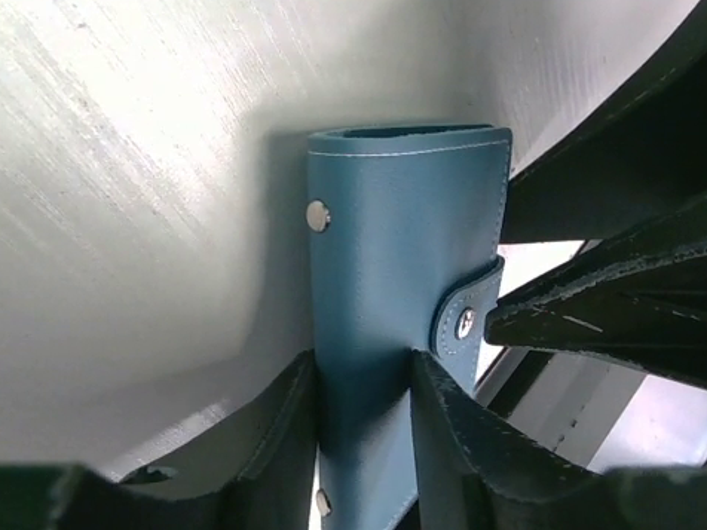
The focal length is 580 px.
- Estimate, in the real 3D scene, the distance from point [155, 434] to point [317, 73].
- Looks like 88 mm.
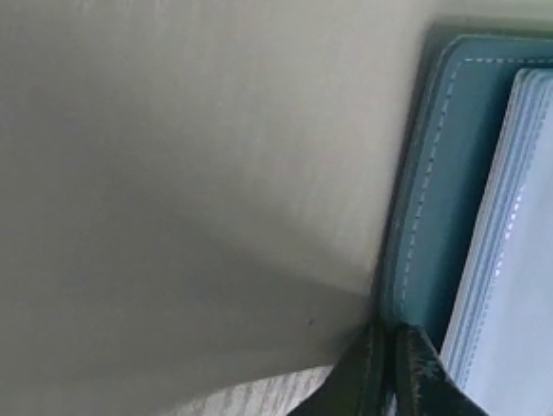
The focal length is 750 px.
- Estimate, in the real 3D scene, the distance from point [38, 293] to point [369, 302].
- Looks like 65 mm.
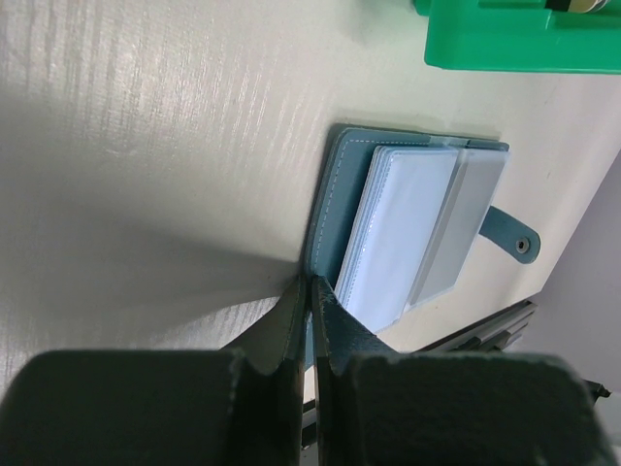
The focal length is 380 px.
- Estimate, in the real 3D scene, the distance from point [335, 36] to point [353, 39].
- Looks like 8 mm.
